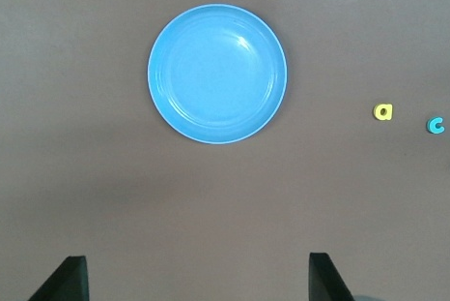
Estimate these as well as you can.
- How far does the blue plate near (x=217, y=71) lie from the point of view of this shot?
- 55.0 cm.
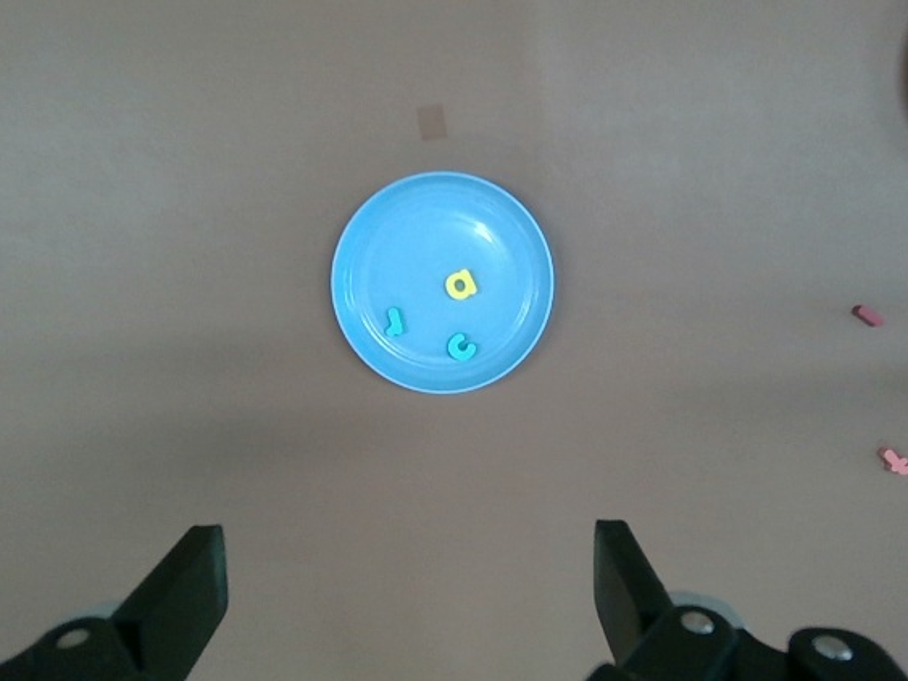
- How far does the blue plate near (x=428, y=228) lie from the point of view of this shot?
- 56.9 cm.
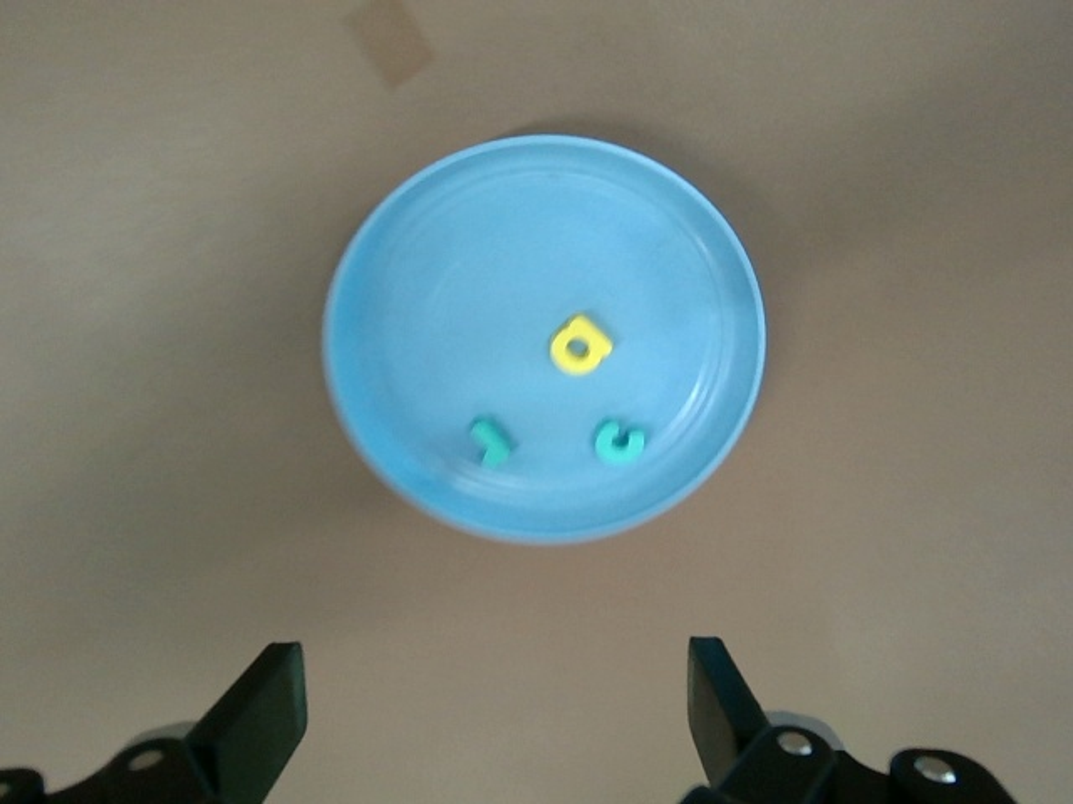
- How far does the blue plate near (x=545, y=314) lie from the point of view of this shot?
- 30.2 cm.
